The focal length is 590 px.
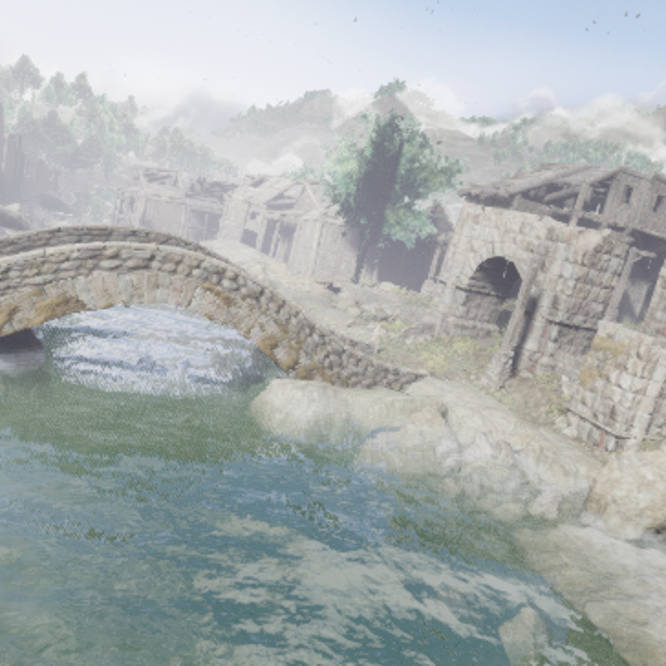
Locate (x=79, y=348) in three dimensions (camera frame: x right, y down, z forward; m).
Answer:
(-9.80, 0.67, 22.83)

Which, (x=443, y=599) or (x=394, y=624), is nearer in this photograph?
(x=394, y=624)

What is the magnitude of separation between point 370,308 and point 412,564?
72.5 ft

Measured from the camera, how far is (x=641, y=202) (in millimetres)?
32714

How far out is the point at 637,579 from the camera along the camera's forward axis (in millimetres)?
11534

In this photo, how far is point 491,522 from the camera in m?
14.2

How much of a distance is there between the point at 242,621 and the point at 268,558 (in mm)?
1925

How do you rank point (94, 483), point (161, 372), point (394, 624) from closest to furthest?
point (394, 624)
point (94, 483)
point (161, 372)

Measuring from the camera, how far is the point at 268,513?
44.4 feet

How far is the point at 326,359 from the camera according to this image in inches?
798

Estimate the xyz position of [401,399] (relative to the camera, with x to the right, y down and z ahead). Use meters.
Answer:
(2.27, 2.25, 19.14)

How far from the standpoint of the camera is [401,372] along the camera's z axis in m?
21.8

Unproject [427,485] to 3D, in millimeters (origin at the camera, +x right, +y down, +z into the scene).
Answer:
(2543, 4144, 15516)

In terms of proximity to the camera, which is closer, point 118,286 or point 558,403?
point 118,286

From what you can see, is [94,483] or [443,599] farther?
[94,483]

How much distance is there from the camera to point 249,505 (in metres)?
13.7

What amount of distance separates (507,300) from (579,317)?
1643 cm

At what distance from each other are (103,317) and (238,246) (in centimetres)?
2379

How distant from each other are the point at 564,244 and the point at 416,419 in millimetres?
9944

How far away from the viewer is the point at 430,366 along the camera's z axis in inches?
950

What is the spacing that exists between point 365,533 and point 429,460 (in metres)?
4.16

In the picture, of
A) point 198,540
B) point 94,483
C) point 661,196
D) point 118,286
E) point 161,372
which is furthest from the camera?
point 661,196

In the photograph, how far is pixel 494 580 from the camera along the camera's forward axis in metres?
11.8
